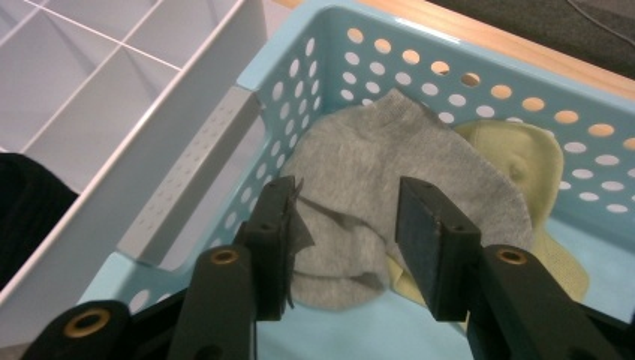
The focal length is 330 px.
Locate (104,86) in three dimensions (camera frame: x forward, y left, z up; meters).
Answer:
(0.182, 0.120, 0.053)

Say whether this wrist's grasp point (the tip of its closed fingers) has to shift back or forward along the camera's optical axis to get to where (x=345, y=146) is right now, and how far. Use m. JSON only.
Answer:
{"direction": "forward", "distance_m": 0.069}

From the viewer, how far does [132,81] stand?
0.20 metres

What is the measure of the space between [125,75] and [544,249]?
0.25m

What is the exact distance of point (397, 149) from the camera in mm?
185

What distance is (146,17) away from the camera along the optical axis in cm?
18.7

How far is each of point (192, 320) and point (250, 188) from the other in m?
0.12

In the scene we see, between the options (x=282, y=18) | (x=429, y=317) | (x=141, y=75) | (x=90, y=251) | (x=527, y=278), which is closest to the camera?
(x=527, y=278)

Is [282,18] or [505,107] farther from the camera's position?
[282,18]

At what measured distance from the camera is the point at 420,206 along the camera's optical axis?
0.08 meters

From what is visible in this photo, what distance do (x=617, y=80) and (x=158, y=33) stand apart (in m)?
0.34

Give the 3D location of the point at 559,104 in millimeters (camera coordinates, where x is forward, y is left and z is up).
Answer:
(142, -107, 33)

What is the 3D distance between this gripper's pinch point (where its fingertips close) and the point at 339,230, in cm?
7.0

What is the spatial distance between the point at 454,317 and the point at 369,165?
0.358ft

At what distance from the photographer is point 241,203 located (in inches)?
6.56

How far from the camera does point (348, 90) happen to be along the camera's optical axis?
0.20m

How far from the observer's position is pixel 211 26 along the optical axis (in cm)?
24.0

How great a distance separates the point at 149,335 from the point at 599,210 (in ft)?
0.75

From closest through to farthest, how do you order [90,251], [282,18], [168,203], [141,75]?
1. [168,203]
2. [90,251]
3. [141,75]
4. [282,18]

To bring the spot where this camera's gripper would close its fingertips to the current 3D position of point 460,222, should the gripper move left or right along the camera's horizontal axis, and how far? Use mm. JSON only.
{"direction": "right", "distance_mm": 24}

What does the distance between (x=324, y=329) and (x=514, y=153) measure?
134mm

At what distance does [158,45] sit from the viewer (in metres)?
0.20

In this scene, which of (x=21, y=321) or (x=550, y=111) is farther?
(x=550, y=111)

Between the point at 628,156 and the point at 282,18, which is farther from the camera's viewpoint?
the point at 282,18

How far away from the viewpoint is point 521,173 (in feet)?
0.53

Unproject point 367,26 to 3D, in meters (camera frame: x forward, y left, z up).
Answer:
(0.156, -0.025, 0.074)

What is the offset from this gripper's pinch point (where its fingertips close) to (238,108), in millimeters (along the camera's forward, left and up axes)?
(21, 41, 36)
